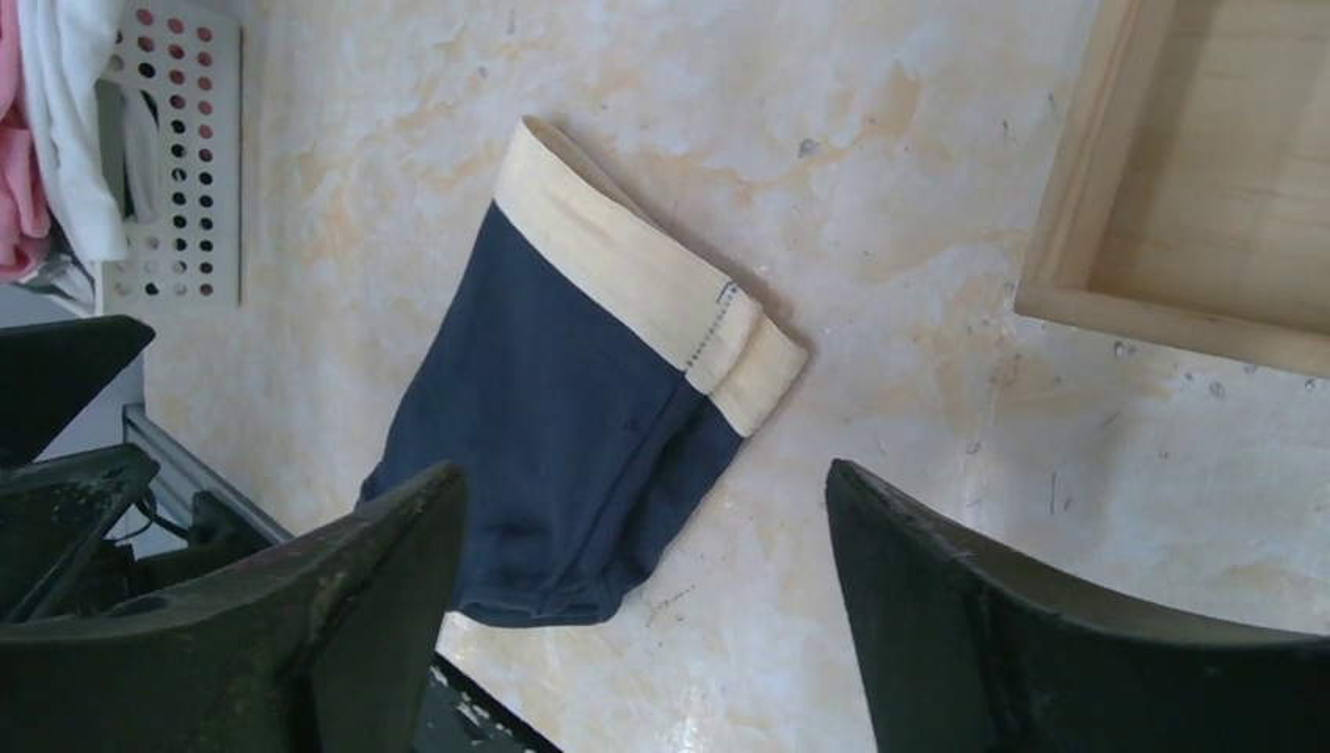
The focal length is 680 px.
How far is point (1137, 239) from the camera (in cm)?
15.7
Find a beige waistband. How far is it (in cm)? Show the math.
Location: (667, 294)
Endpoints: (607, 310), (672, 238)
Apparent size = sqrt((672 - 607)^2 + (310 - 238)^2) = 97 px
Real size: about 3.5 cm
Depth = focal length * real size / apparent size = 680 * 3.5 / 97 = 24.5 cm
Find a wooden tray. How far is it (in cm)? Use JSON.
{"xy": [1180, 250], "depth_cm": 15.2}
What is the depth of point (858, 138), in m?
0.199
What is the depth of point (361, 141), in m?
0.365
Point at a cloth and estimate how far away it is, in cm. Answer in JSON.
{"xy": [612, 367], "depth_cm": 24.8}
